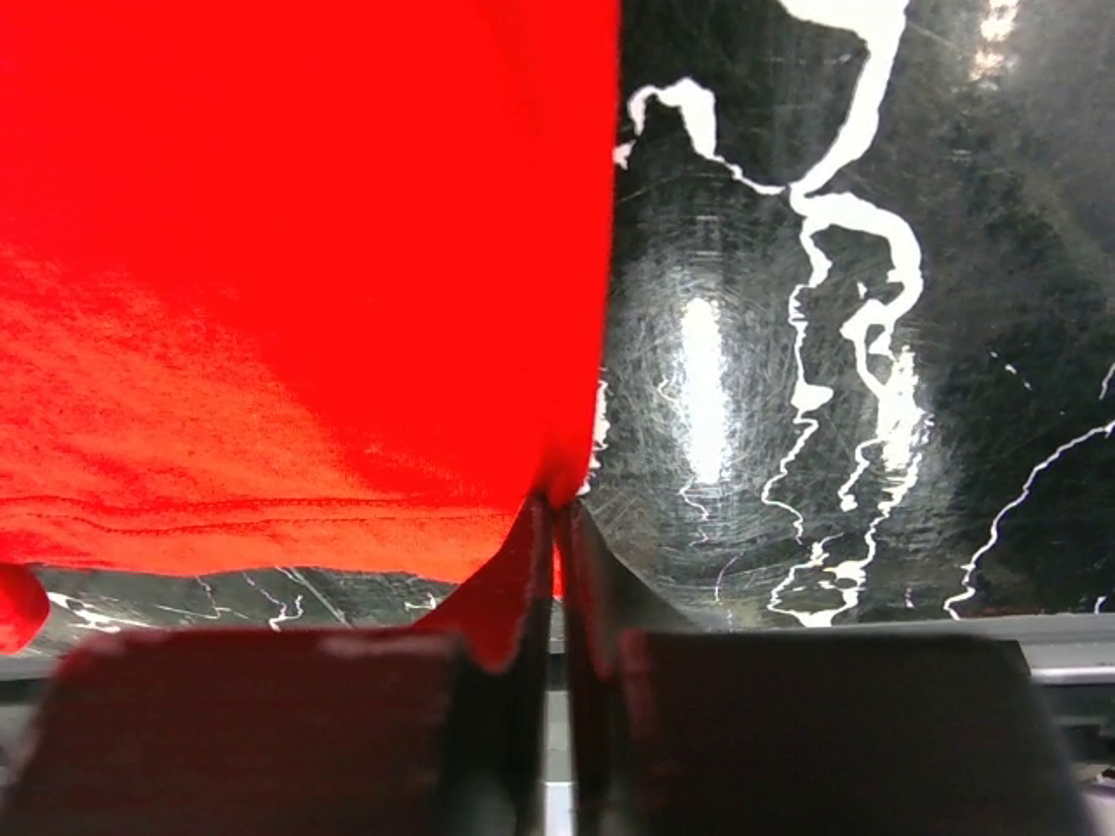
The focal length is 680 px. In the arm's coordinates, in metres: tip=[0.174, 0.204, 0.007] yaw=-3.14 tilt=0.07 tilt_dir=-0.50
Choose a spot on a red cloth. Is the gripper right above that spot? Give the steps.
Red cloth: at (304, 230)
Where the gripper would land: (557, 506)
Gap right in the picture ≈ -0.036 m
Gap up in the picture ≈ 0.069 m
Picture right, in the arm's axes = (cos(yaw), sin(yaw)) = (cos(-3.14), sin(-3.14)) = (-1.000, -0.002)
Picture up, in the arm's axes = (-sin(yaw), cos(yaw)) = (0.002, -1.000)
Move = gap right * picture right + gap up * picture up = -0.036 * (-1.000, -0.002) + 0.069 * (0.002, -1.000) = (0.036, -0.069) m
Target = tip + move = (0.174, 0.204) + (0.036, -0.069) = (0.210, 0.135) m
Length of the move = sqrt(0.036^2 + (-0.069)^2) = 0.078 m
Lined up (within 0.02 m)? 0.078 >= 0.02, so no
